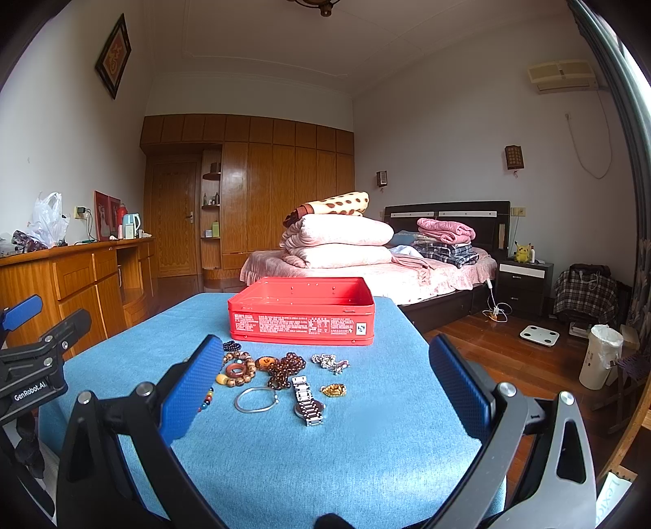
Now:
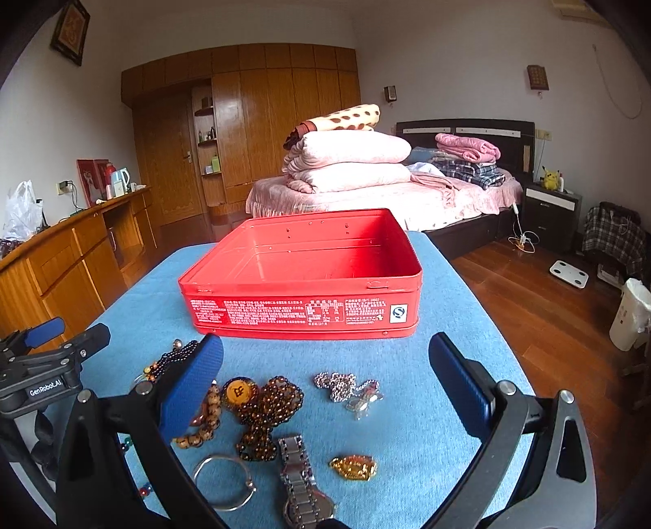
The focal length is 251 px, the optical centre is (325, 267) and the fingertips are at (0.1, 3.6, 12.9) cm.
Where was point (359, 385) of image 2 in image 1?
[337, 361]
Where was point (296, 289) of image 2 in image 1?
[304, 310]
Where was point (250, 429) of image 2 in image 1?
[276, 374]
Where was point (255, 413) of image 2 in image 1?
[278, 368]
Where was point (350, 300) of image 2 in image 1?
[334, 318]
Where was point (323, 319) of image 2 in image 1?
[317, 330]
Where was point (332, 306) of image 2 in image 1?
[323, 321]
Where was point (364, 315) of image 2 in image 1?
[341, 328]
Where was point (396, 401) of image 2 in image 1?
[358, 369]
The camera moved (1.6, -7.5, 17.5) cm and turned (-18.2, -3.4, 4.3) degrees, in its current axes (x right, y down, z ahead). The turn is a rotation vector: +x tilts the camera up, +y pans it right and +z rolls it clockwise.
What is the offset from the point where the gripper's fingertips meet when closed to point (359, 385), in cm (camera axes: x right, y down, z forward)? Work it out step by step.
Same point in image 1: (337, 361)
Lens distortion: small
Corrected for the turn = (337, 361) rotated by (18.2, 3.4, -4.3) degrees = (355, 276)
Disparity in y = 276 - 385 = -109 px
Pixels from centre = 276 - 267 = 9 px
Depth = (focal length × move down - pixels from centre × move ahead) / disparity = (251 × (-7.5) - 9 × 17.5) / (-109) = (-1882.5 - 157.5) / (-109) = -2040 / (-109) = 18.7 cm
Right of the camera ≈ 2.7 cm
Down from the camera ≈ 9.6 cm
From the fingertips = (right, down, depth) - fingertips = (2.7, 9.6, 18.7) - (0.1, 3.6, 12.9) = (2.6, 6.0, 5.8) cm
Would the fingertips close on that exact spot? no
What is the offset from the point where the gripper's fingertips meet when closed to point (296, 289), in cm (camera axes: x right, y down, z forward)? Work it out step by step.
Same point in image 1: (304, 310)
Lens distortion: small
Corrected for the turn = (304, 310) rotated by (18.2, 3.4, -4.3) degrees = (319, 231)
Disparity in y = 231 - 289 = -58 px
Pixels from centre = 231 - 267 = -36 px
Depth = (focal length × move down - pixels from centre × move ahead) / disparity = (251 × (-7.5) - (-36) × 17.5) / (-58) = (-1882.5 - (-630)) / (-58) = -1252.5 / (-58) = 21.6 cm
Right of the camera = (x - centre x) × depth / focal length = (296 - 325) × 21.6 / 251 = -2.5 cm
Down from the camera = (y - centre y) × depth / focal length = (289 - 267) × 21.6 / 251 = 1.9 cm
From the fingertips = (right, down, depth) - fingertips = (-2.5, 1.9, 21.6) - (0.1, 3.6, 12.9) = (-2.6, -1.7, 8.7) cm
Would the fingertips close on that exact spot? no
